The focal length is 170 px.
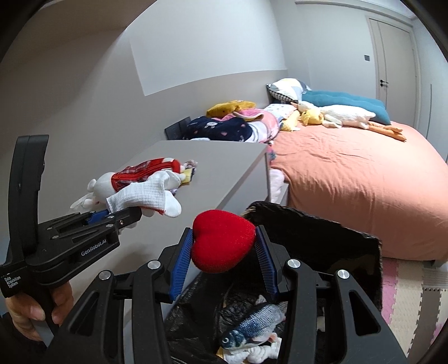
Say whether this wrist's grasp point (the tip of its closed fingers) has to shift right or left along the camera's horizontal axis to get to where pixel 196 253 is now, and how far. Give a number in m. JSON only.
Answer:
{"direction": "left", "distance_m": 0.019}

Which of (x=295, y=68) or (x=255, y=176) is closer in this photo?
(x=255, y=176)

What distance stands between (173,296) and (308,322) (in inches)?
2.24

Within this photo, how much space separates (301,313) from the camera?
0.152ft

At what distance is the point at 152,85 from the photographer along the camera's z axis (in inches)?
23.88

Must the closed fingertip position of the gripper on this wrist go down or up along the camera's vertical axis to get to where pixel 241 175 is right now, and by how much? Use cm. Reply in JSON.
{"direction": "up", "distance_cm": 6.4}

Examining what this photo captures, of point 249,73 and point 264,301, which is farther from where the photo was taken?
point 249,73

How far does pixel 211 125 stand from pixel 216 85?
0.46m

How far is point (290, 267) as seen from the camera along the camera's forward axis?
73 mm

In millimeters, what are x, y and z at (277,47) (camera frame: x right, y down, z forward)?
(786, -2092, 1804)

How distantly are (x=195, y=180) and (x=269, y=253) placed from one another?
1.039ft

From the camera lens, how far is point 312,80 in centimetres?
209.1

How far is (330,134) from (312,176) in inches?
22.72

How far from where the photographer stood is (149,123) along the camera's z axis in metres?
0.66

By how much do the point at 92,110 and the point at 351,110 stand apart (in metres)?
1.79

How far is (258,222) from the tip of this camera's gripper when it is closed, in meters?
0.26

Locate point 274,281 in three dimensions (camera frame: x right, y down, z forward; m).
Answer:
(0.023, 0.042, 0.068)

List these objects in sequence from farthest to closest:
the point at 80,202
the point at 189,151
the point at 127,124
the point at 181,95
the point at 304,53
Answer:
the point at 304,53
the point at 181,95
the point at 127,124
the point at 189,151
the point at 80,202

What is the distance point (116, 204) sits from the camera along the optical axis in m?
0.16

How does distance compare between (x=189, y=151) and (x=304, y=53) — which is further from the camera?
(x=304, y=53)

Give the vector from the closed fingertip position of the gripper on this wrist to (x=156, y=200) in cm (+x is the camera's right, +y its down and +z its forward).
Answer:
(-7.5, -2.4, 4.8)

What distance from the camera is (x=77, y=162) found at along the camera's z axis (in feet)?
1.42

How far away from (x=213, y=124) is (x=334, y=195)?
2.122 feet

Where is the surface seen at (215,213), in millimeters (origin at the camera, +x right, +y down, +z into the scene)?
(-6, 18, 121)

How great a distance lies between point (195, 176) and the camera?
0.40 meters

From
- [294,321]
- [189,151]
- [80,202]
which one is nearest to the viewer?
[294,321]

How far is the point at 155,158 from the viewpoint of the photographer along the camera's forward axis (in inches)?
22.03
